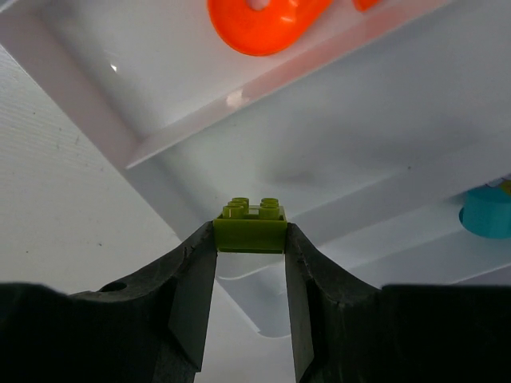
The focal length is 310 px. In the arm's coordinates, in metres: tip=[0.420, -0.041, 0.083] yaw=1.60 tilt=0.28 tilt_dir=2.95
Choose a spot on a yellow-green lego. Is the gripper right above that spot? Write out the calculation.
Yellow-green lego: pixel (250, 227)
Where the gripper would land: (250, 228)
Offset right in the image ≈ 0.000 m
Offset up in the image ≈ 0.008 m
Image right, in the arm's axes = (cos(yaw), sin(yaw)) = (cos(1.60), sin(1.60)) = (-0.029, 1.000)
Image up, in the arm's axes = (-sin(yaw), cos(yaw)) = (-1.000, -0.029)
Move = offset right × image right + offset up × image up = 0.000 × (-0.029, 1.000) + 0.008 × (-1.000, -0.029) = (-0.008, 0.000) m
Goal = tip + move = (0.420, -0.041) + (-0.008, 0.000) = (0.412, -0.041) m
Distance to move = √((-0.008)² + 0.000²) = 0.008 m
Lined up (within 0.02 m)? 0.008 < 0.02, so yes
